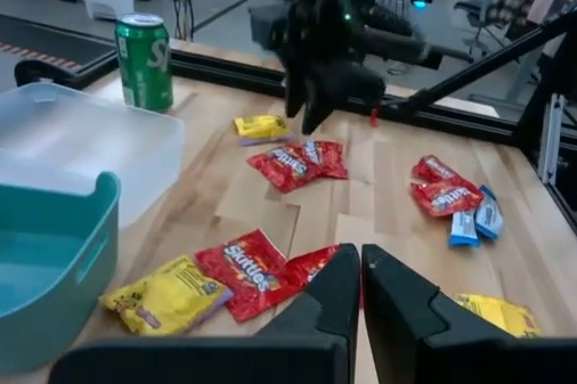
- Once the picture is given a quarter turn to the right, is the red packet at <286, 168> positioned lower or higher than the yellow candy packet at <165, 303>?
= lower
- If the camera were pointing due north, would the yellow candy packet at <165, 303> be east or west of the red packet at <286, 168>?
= west
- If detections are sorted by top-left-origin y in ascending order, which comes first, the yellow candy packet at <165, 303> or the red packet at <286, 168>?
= the red packet
